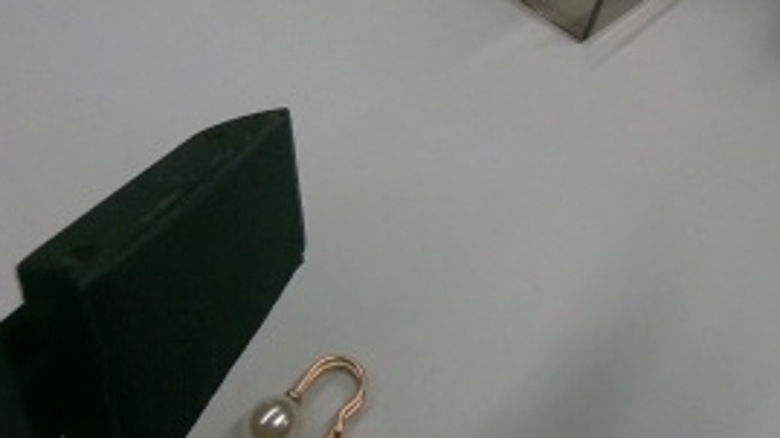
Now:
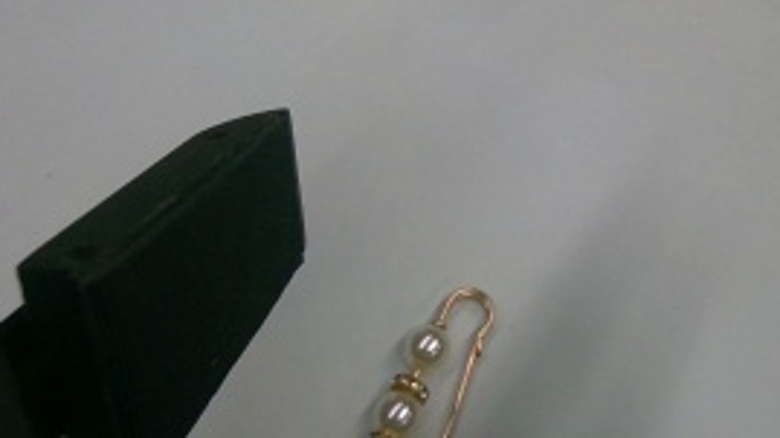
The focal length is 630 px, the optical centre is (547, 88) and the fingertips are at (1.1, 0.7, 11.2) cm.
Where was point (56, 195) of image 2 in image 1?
out of view
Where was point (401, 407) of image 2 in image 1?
out of view
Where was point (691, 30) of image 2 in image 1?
[632, 104]
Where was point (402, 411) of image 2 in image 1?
out of view
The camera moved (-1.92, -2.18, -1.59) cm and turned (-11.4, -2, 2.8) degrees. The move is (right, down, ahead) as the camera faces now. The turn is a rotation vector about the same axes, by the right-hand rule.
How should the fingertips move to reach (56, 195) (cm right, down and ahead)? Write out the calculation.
In image 1: out of view, so can't triangulate
Depth ≈ 18.0 cm
Right of the camera ≈ -14.2 cm
Down from the camera ≈ 3.1 cm
From the fingertips = (right, down, depth) - fingertips = (-14.2, 3.1, 18.0) - (1.1, 0.7, 11.2) = (-15.3, 2.4, 6.8) cm
Between the fingers? no
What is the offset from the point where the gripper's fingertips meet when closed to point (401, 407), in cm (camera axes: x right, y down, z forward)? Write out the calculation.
In image 1: out of view, so can't triangulate
Depth ≈ 15.5 cm
Right of the camera = (x - centre x) · depth / focal length = (401 - 547) · 15.5 / 630 = -3.6 cm
Down from the camera = (y - centre y) · depth / focal length = (407 - 88) · 15.5 / 630 = 7.8 cm
From the fingertips = (right, down, depth) - fingertips = (-3.6, 7.8, 15.5) - (1.1, 0.7, 11.2) = (-4.7, 7.1, 4.3) cm
Between the fingers? no
